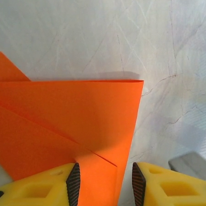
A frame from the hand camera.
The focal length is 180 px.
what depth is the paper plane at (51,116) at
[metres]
0.073 metres.
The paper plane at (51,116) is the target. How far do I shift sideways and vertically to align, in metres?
0.022 metres to the left / 0.036 metres up.
